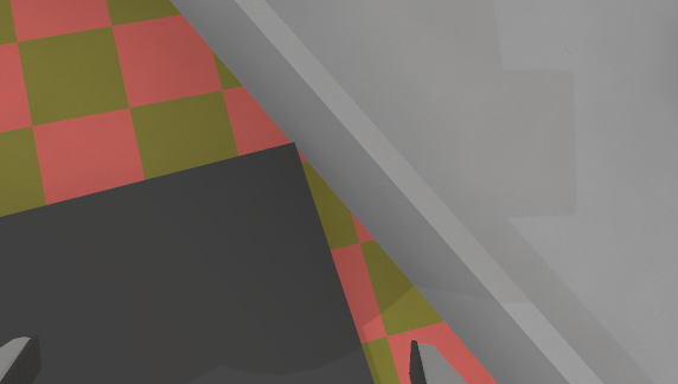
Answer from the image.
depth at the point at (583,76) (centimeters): 23.9
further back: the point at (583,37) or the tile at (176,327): point at (583,37)
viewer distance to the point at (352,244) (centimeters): 21.7
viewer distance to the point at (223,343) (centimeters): 19.7
